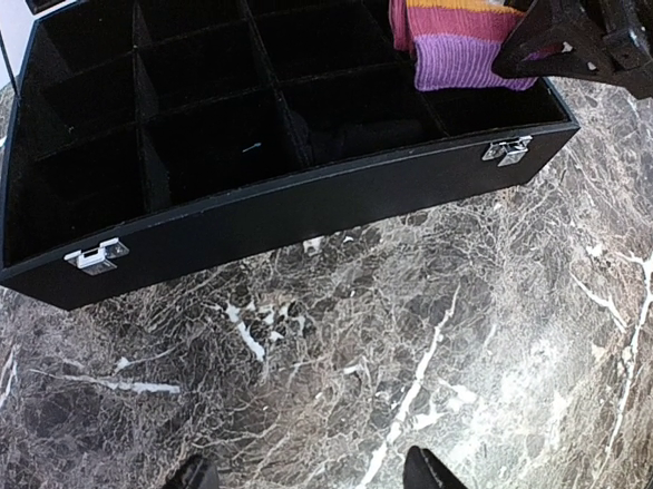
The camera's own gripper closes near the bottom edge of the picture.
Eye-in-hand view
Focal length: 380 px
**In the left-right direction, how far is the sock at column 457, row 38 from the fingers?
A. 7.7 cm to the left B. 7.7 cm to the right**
B

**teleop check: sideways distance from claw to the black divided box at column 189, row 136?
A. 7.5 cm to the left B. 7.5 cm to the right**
A

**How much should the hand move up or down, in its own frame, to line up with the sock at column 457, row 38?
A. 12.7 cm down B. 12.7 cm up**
B

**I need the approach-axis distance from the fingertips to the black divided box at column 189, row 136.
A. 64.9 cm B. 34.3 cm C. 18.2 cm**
C

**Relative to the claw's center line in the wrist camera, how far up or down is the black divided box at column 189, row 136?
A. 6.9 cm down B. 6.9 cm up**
B

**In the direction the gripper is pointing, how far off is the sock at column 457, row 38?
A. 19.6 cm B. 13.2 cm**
B

